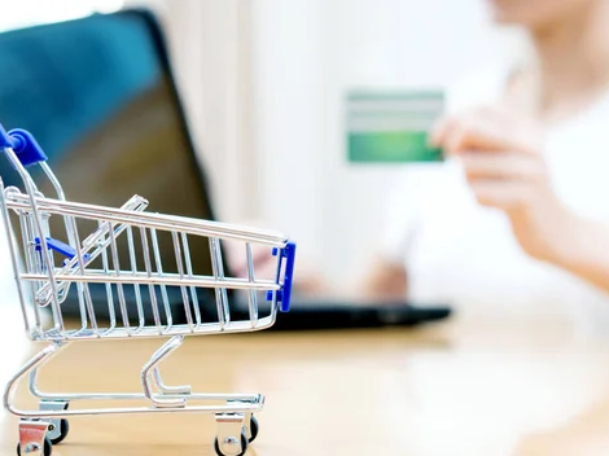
Query: will need to grip the credit card at (391,126), how wide is it
Result: 7.3 cm
Query: Range to the credit card at (391,126)?
Result: 94.1 cm
